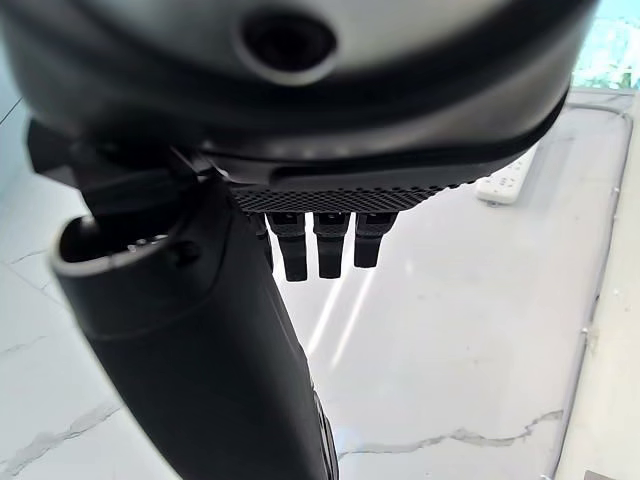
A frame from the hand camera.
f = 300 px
1. For this image, determine the depth of the spot at (500, 428).
(A) 20 centimetres
(B) 83 centimetres
(C) 40 centimetres
C
2. Next, the distance between the spot at (484, 231) and the spot at (509, 236).
(A) 6 centimetres
(B) 10 centimetres
(C) 4 centimetres
C
3. Quick one: depth of the spot at (509, 236)?
(A) 80 centimetres
(B) 49 centimetres
B
